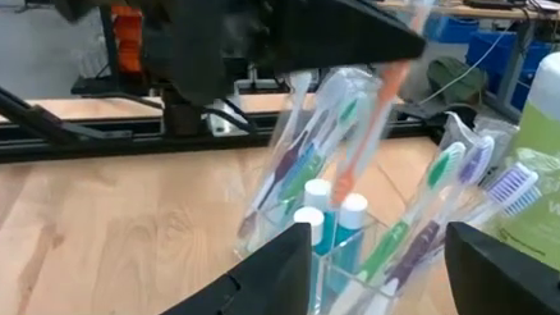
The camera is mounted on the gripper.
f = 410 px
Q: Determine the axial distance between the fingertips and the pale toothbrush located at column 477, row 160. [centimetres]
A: 12.4 centimetres
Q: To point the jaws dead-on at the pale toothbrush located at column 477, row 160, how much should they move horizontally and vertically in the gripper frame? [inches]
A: right: 2.7 inches / down: 0.9 inches
